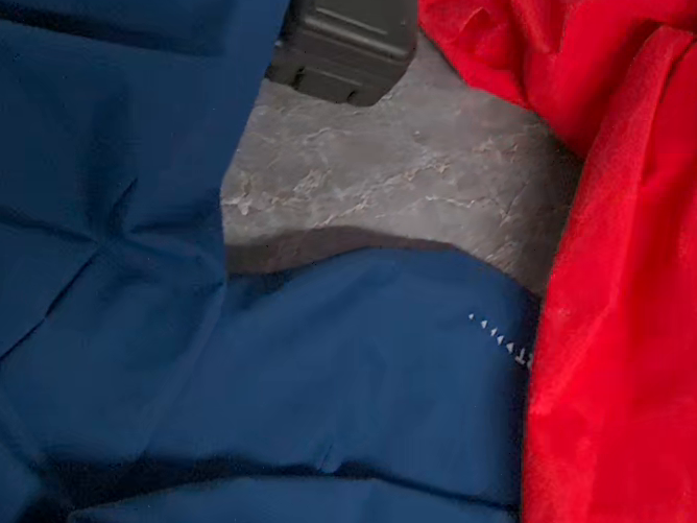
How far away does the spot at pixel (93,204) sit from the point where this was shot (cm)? 29 centimeters
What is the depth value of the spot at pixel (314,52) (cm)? 37 centimeters
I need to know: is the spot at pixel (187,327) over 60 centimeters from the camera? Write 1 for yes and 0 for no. 0
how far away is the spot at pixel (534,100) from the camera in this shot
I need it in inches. 18 inches
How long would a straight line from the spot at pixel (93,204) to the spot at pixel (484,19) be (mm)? 285 millimeters
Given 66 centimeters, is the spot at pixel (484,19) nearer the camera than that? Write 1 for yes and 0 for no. 1
